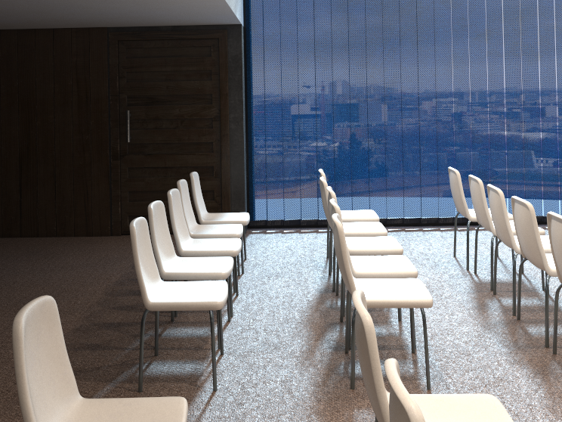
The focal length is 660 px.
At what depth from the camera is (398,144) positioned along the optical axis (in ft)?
26.1

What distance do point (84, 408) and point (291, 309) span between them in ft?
8.89

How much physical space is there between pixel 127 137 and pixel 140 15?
1652 mm

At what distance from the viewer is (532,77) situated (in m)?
7.78

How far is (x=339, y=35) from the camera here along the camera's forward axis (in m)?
7.73

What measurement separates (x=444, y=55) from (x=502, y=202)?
3.35 m

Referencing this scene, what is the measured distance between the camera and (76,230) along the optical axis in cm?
793

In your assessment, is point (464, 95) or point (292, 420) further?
point (464, 95)

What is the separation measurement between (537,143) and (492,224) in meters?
2.86

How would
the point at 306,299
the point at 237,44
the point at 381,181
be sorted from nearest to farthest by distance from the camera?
the point at 306,299, the point at 237,44, the point at 381,181

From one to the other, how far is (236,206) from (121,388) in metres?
4.10

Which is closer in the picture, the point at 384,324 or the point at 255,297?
the point at 384,324

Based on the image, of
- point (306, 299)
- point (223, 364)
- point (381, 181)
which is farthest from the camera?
point (381, 181)

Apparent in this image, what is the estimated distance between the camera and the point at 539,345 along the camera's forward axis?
14.6 feet

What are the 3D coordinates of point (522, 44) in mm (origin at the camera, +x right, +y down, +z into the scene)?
(2876, -1952, 7697)

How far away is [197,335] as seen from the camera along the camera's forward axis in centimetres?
472

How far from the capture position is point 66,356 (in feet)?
8.66

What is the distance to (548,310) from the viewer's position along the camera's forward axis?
438 centimetres

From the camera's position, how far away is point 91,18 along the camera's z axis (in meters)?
6.68

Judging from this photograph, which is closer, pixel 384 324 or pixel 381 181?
pixel 384 324

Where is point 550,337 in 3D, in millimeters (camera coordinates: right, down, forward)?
(1754, 803, 4571)

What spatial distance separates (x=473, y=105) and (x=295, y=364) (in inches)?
187

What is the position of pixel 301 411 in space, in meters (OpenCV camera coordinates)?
(0.10, 1.00, 3.63)
